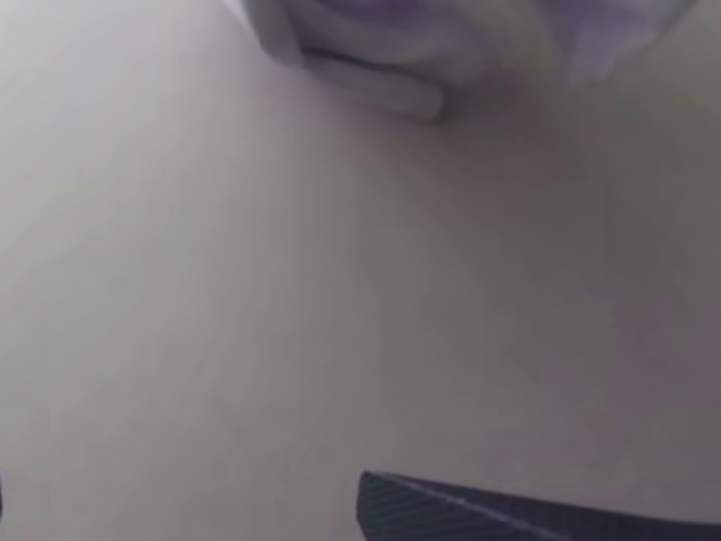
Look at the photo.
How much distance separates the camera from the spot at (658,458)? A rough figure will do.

24 cm

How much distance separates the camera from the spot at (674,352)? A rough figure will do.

26 cm

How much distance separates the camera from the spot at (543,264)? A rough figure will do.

28 cm

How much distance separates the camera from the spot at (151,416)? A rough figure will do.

23 cm

